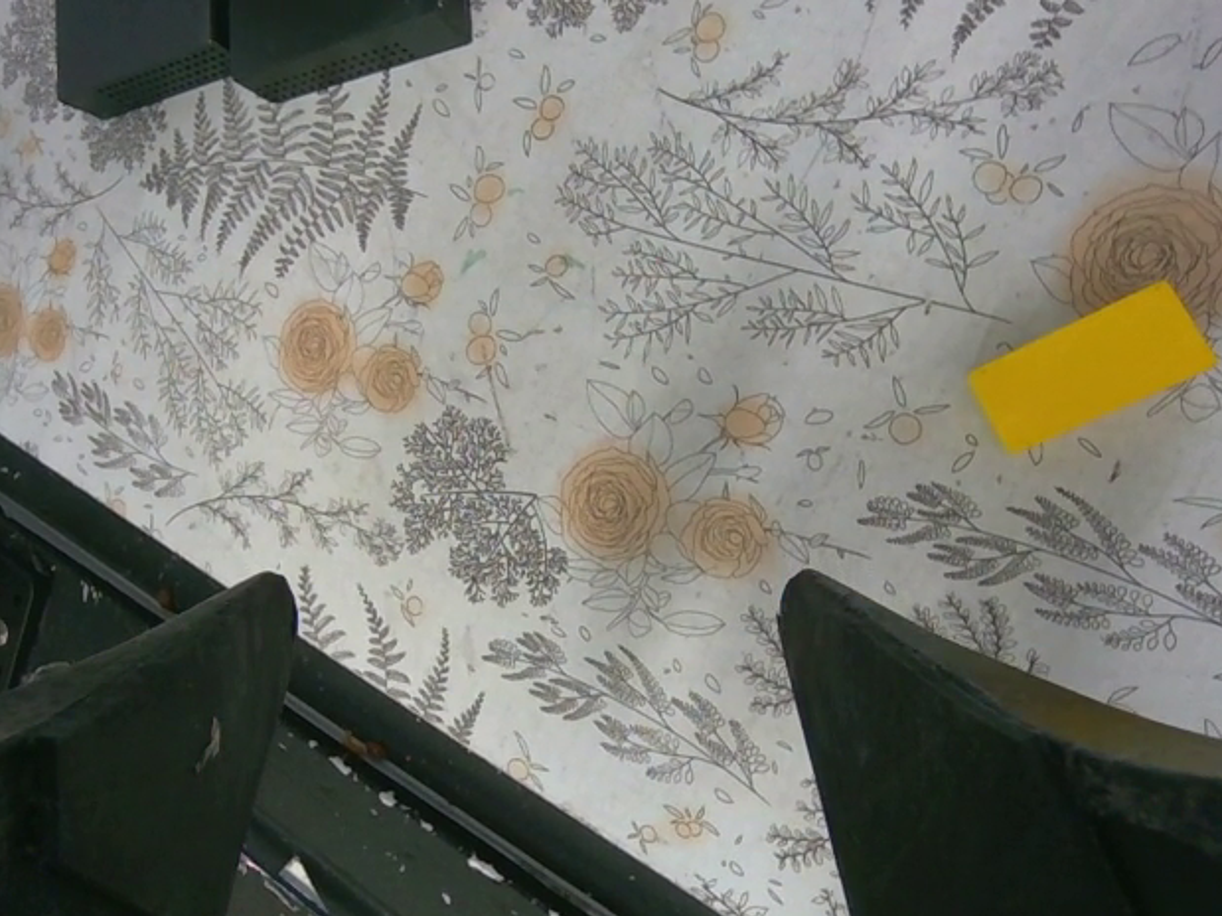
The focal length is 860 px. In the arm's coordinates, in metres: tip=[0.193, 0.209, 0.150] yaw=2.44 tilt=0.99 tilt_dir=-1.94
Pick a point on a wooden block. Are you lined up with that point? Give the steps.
Wooden block: pixel (1128, 350)
Spot straight below the gripper: (740, 553)
Offset right in the image: about 0.104 m
Offset up in the image: about 0.054 m
Image right, in the arm's axes = (cos(yaw), sin(yaw)) = (cos(2.44), sin(2.44)) = (-0.764, 0.645)
Image up, in the arm's axes = (-sin(yaw), cos(yaw)) = (-0.645, -0.764)
Move = offset right * image right + offset up * image up = 0.104 * (-0.764, 0.645) + 0.054 * (-0.645, -0.764) = (-0.114, 0.026) m
Goal = tip + move = (0.193, 0.209) + (-0.114, 0.026) = (0.079, 0.235) m
Length of the move = sqrt((-0.114)^2 + 0.026^2) = 0.117 m
Lined up (within 0.02 m)? 0.117 >= 0.02, so no
